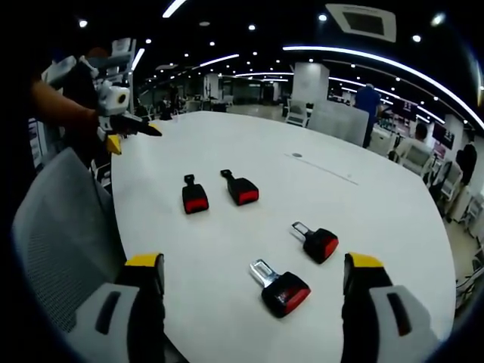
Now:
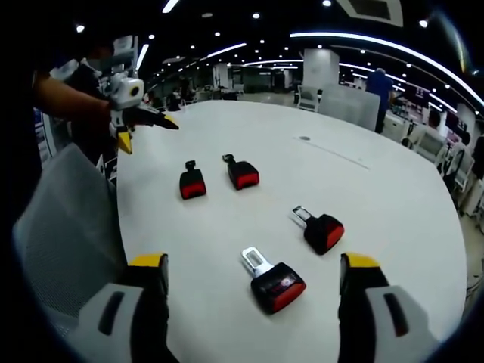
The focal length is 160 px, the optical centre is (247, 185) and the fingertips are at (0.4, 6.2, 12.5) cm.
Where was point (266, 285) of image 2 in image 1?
[277, 292]
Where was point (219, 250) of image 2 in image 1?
[228, 263]
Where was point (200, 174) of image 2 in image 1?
[202, 189]
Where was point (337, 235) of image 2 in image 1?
[333, 246]
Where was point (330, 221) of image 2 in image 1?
[326, 235]
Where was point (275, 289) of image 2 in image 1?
[285, 295]
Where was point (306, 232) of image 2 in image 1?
[305, 245]
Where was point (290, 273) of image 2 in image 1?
[297, 280]
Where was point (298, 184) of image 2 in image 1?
[294, 200]
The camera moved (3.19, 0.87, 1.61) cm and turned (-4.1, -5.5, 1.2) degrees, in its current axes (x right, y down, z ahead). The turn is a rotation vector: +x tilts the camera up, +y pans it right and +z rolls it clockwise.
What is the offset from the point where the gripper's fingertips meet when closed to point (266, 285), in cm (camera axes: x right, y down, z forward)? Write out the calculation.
Same point in image 1: (277, 292)
Lens distortion: too large to triangulate
Depth by eye ≈ 13.8 cm
Right of the camera ≈ 1.9 cm
Down from the camera ≈ 10.1 cm
Offset = (right, down, depth) - fingertips = (1.9, 10.1, 13.8) - (0.4, 6.2, 12.5) = (1.5, 3.9, 1.3) cm
Between the fingers? no
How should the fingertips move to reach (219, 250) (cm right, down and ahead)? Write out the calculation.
Same point in image 1: (228, 263)
Lens distortion: small
Corrected for the turn = (228, 263) rotated by (4.1, 5.5, -1.2) degrees = (245, 249)
Shift in x = 245 - 219 = 26 px
Pixels from centre = 245 - 247 = -2 px
Depth = (focal length × move right - pixels from centre × move ahead) / shift = (160 × 3.19 - (-2) × 1.61) / 26 = (510.4 - (-3.22)) / 26 = 513.62 / 26 = 19.8 cm
Right of the camera ≈ -3.7 cm
Down from the camera ≈ 8.5 cm
Offset = (right, down, depth) - fingertips = (-3.7, 8.5, 19.8) - (0.4, 6.2, 12.5) = (-4.1, 2.3, 7.3) cm
Between the fingers? no
